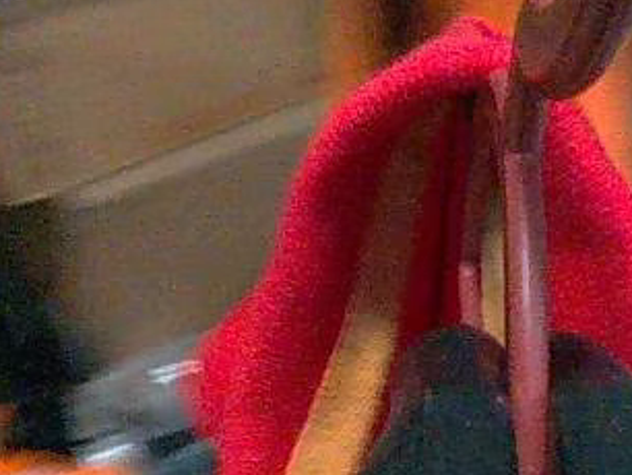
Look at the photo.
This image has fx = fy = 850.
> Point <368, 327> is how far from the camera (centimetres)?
About 14.2 centimeters.
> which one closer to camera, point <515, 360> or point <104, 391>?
It's point <515, 360>.
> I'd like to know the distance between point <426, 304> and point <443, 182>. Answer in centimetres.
That's roughly 2.3 centimeters.
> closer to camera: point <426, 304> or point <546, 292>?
Point <546, 292> is the nearer one.
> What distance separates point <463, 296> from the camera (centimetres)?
Roughly 11.9 centimeters from the viewpoint.
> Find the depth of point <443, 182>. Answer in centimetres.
Roughly 12.4 centimeters from the viewpoint.
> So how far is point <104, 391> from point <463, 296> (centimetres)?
That's roughly 86.9 centimeters.
